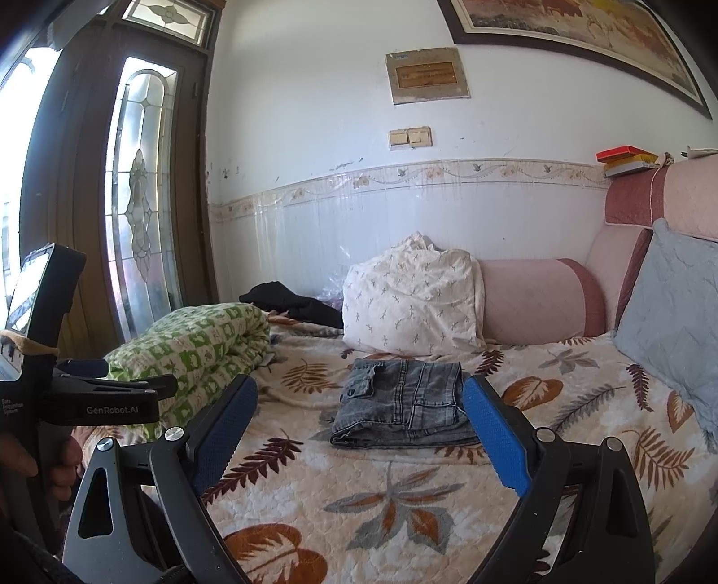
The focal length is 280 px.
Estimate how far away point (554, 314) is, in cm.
64.1
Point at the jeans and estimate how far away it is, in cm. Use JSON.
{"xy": [395, 404], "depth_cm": 39.3}
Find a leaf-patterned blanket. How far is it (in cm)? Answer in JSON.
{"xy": [300, 510], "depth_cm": 25.6}
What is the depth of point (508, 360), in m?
0.58
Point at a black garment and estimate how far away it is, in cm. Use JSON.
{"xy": [273, 294], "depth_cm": 97.6}
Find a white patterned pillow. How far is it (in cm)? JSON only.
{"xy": [415, 298], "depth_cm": 70.0}
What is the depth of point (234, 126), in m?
1.16
